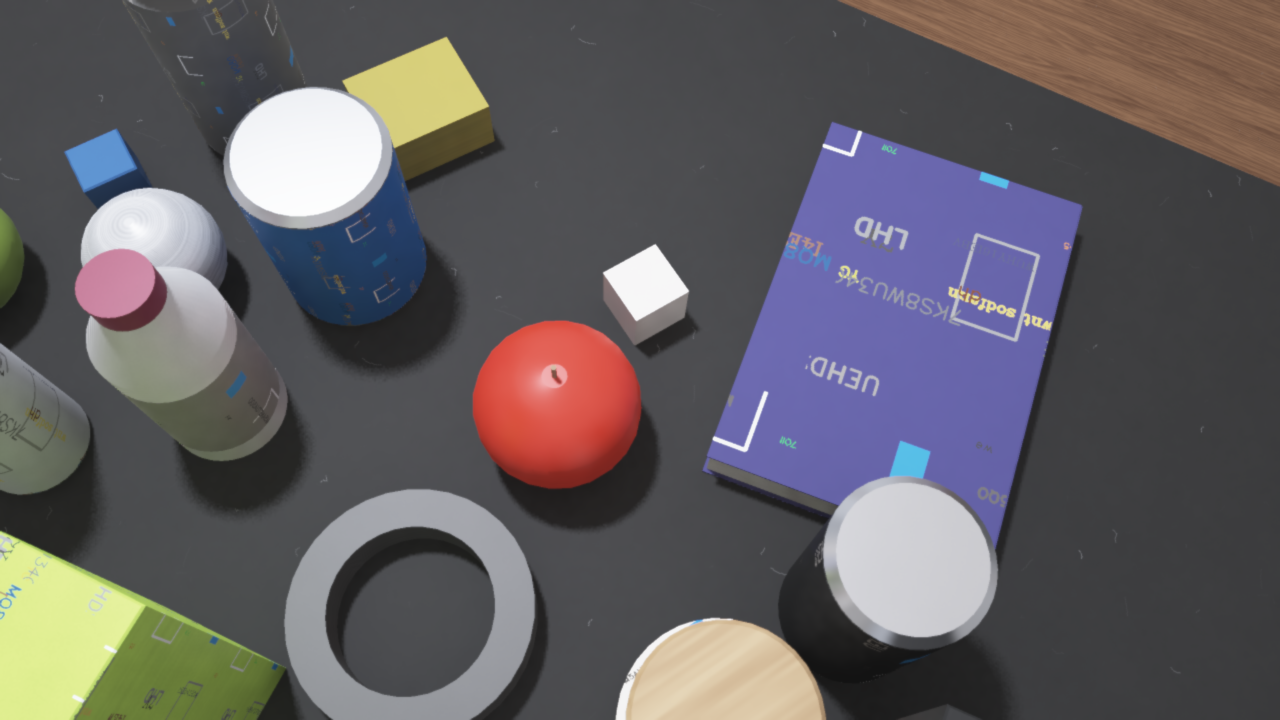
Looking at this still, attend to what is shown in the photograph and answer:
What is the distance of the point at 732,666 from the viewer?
0.405 m

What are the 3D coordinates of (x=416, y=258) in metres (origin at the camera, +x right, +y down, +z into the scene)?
(-0.114, -0.052, 0.552)

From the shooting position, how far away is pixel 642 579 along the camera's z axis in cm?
51.9

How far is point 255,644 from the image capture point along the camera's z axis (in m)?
0.502

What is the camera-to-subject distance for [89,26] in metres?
0.633

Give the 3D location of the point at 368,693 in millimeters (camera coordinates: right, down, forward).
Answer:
(-119, 146, 472)

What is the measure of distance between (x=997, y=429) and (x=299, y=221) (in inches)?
13.40

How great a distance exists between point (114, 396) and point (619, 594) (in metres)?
0.274

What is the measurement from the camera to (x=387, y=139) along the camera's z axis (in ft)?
1.587

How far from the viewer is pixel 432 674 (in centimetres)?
49.9

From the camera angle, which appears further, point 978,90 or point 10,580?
point 978,90

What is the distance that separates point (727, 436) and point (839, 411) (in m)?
0.057

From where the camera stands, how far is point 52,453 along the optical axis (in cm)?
50.4

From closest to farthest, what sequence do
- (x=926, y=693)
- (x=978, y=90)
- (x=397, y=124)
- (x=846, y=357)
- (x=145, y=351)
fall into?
(x=145, y=351) < (x=926, y=693) < (x=846, y=357) < (x=397, y=124) < (x=978, y=90)

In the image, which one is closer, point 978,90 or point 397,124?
point 397,124

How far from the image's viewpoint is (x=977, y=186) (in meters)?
0.581

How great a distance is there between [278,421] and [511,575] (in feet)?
0.480
